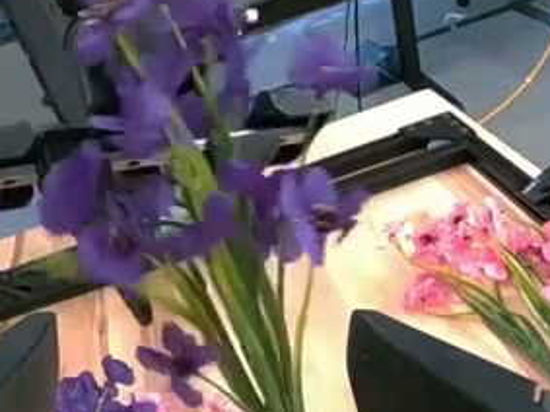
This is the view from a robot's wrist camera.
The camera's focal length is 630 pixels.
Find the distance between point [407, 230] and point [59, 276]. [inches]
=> It comes to 14.8 in.
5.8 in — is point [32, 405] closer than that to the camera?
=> Yes.
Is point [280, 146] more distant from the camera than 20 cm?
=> Yes.
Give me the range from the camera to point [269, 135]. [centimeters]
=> About 30.4 cm.
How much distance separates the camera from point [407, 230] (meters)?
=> It's about 0.647 m away.
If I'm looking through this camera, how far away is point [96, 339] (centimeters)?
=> That's 61.3 cm.
